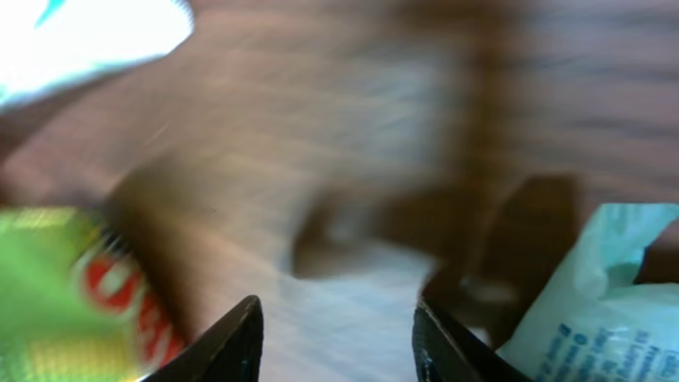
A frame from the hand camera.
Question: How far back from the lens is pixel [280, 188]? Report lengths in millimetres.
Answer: around 98 millimetres

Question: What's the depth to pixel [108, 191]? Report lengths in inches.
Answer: around 4.7 inches

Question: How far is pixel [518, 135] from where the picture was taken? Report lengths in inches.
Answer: around 3.0 inches

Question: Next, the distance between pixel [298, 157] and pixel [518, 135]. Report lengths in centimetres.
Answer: around 5.3 centimetres

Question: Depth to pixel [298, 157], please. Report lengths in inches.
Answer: around 3.7 inches

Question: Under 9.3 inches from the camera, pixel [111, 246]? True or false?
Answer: true

